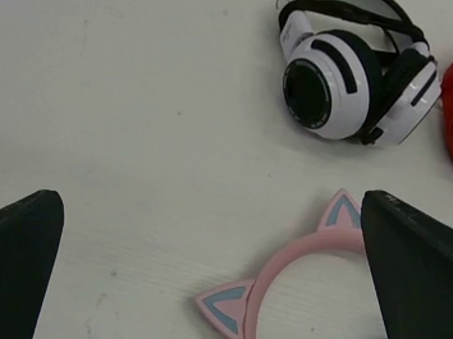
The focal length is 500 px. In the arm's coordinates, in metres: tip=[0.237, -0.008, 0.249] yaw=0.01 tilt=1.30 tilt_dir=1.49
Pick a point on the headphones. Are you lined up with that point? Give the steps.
Headphones: pixel (338, 94)
Going straight down, the gripper lands at: (118, 294)
Offset right in the image ≈ 0.161 m
Offset up in the image ≈ 0.158 m
Image right, in the arm's axes = (cos(yaw), sin(yaw)) = (cos(0.01), sin(0.01)) = (1.000, 0.010)
Image up, in the arm's axes = (-sin(yaw), cos(yaw)) = (-0.010, 1.000)
Move = offset right × image right + offset up × image up = 0.161 × (1.000, 0.010) + 0.158 × (-0.010, 1.000) = (0.159, 0.160) m
Target = tip + move = (0.237, -0.008) + (0.159, 0.160) = (0.396, 0.152) m
Distance to move = √(0.159² + 0.160²) = 0.226 m
Lined up (within 0.02 m)? 0.226 ≥ 0.02, so no
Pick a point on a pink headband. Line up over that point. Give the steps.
Pink headband: pixel (230, 307)
Going straight down, the gripper lands at: (118, 294)
Offset right in the image ≈ 0.089 m
Offset up in the image ≈ -0.008 m
Image right, in the arm's axes = (cos(yaw), sin(yaw)) = (cos(0.01), sin(0.01)) = (1.000, 0.010)
Image up, in the arm's axes = (-sin(yaw), cos(yaw)) = (-0.010, 1.000)
Move = offset right × image right + offset up × image up = 0.089 × (1.000, 0.010) + (-0.008) × (-0.010, 1.000) = (0.089, -0.007) m
Target = tip + move = (0.237, -0.008) + (0.089, -0.007) = (0.326, -0.015) m
Distance to move = √(0.089² + (-0.007)²) = 0.089 m
Lined up before moving (within 0.02 m)? 0.089 ≥ 0.02, so no
